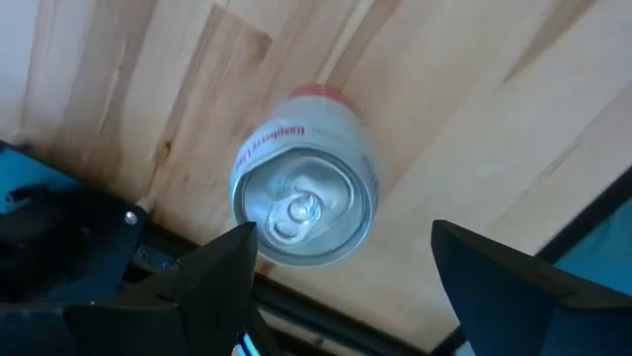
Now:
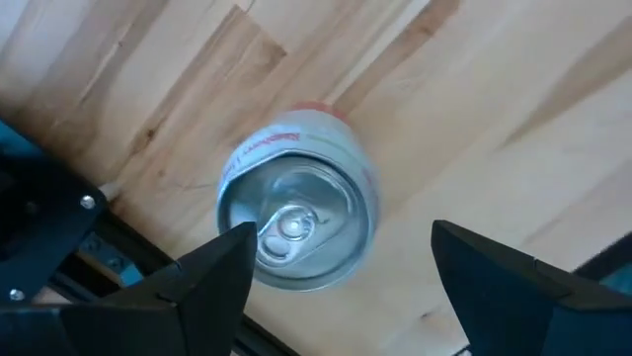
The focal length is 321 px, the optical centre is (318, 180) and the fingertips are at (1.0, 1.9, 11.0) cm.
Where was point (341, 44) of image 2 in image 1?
[323, 18]
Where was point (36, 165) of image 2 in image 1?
[78, 195]
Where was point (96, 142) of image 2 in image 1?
[123, 164]
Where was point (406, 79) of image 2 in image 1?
[393, 37]
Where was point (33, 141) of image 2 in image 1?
[70, 175]
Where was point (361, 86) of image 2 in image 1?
[351, 55]
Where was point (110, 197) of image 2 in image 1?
[148, 209]
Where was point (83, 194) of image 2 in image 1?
[125, 211]
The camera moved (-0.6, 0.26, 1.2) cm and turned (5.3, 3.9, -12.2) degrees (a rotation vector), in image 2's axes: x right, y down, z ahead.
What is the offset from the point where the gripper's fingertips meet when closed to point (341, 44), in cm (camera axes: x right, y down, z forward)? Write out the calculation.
Same point in image 1: (323, 18)
Lens distortion: small, but the point shifts too little to triangulate reliably
Estimated depth ≈ 21.0 cm
Right of the camera = (x - centre x) · depth / focal length = (341 - 318) · 21.0 / 321 = 1.5 cm
Down from the camera = (y - centre y) · depth / focal length = (44 - 180) · 21.0 / 321 = -8.9 cm
Offset = (right, down, depth) - fingertips = (1.5, -8.9, 21.0) - (1.0, 1.9, 11.0) = (0.5, -10.8, 10.0) cm
Would closing now pinch that exact spot? no
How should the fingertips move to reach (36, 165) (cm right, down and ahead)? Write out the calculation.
Same point in image 1: (78, 195)
Lens distortion: small
With the camera's turn undone = (78, 195) rotated by (-5.3, -3.9, 12.2) degrees = (41, 170)
Parallax in x = 41 - 36 = 5 px, too small to triangulate
Estimated depth ≈ 20.8 cm
Right of the camera ≈ -18.6 cm
Down from the camera ≈ -1.0 cm
Offset = (right, down, depth) - fingertips = (-18.6, -1.0, 20.8) - (1.0, 1.9, 11.0) = (-19.6, -2.9, 9.8) cm
Would closing now pinch that exact spot? no
